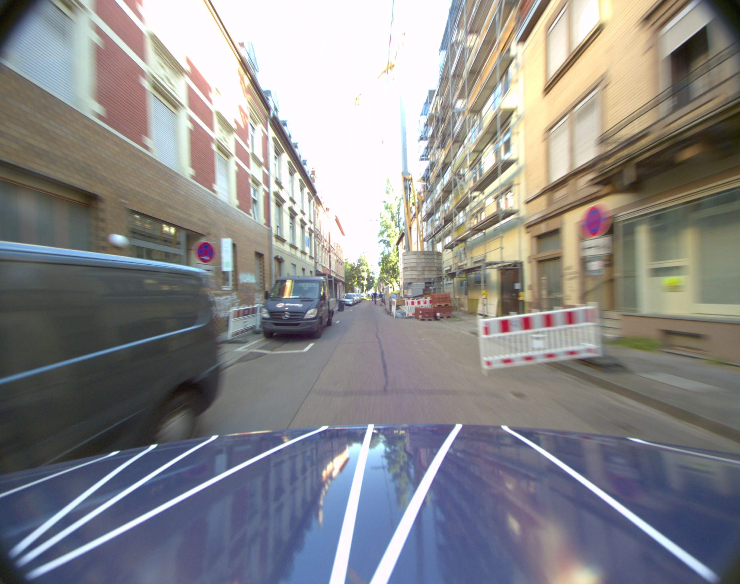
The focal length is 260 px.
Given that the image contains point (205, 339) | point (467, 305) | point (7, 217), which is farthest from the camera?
point (467, 305)

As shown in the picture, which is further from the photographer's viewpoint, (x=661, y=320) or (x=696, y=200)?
(x=661, y=320)

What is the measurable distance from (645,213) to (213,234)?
12.6 metres

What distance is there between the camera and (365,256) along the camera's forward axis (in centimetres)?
6122

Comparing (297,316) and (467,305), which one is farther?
(467,305)

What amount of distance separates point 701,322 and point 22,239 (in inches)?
513

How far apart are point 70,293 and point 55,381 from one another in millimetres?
555

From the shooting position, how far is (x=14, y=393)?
1350 millimetres

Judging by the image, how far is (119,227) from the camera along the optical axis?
6.05 metres

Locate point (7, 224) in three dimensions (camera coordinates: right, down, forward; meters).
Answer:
(-6.15, -1.18, 4.39)

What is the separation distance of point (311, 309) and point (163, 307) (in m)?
6.23

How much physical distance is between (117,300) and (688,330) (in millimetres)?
8684

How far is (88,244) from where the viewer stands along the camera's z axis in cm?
557

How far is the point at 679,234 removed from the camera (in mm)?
5826

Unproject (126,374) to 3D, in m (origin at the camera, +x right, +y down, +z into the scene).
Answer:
(-1.83, 0.59, 1.93)

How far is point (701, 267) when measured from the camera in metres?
5.43

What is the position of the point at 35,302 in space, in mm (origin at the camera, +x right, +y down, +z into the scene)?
(-1949, 44, 1506)

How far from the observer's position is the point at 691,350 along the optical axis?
5135 millimetres

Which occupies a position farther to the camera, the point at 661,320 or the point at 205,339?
the point at 661,320

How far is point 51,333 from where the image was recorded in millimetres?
1548

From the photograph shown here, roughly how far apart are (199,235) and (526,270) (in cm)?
1212

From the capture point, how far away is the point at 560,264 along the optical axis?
863 centimetres

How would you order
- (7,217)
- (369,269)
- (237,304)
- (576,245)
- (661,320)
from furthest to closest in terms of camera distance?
(369,269) > (237,304) > (576,245) > (661,320) > (7,217)
